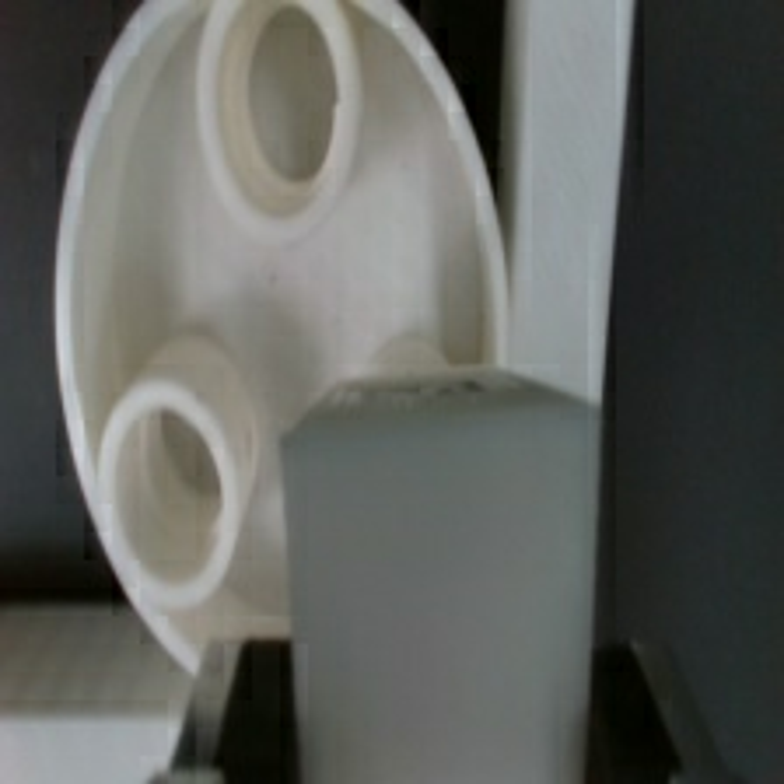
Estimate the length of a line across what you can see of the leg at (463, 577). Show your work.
Actual size ≈ 3.9 cm
Edge pixels: (292, 577), (593, 577)
Size in the image = 593 − 292 = 301 px
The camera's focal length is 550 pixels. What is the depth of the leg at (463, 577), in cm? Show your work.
Depth = focal length × actual size / size in the image = 550 × 3.9 / 301 = 7.1 cm
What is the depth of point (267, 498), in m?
0.155
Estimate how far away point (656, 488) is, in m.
0.159
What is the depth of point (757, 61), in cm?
13.7
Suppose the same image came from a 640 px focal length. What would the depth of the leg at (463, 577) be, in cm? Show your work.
Depth = focal length × actual size / size in the image = 640 × 3.9 / 301 = 8.3 cm
